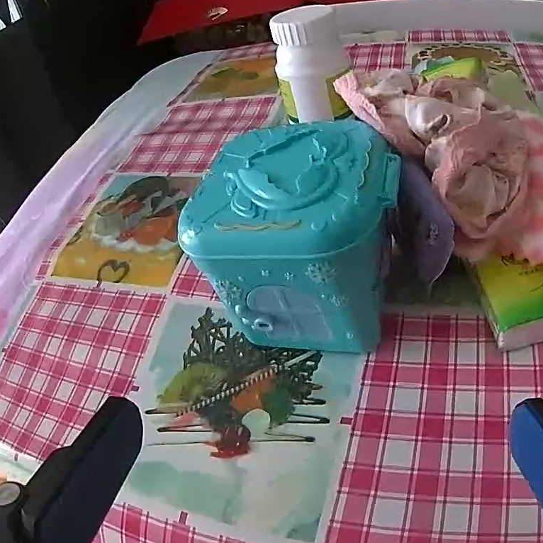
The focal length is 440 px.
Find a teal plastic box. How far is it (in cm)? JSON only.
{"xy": [283, 226], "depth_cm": 14.6}
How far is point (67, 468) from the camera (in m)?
0.068
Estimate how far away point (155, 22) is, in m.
0.631
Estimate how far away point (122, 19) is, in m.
0.636
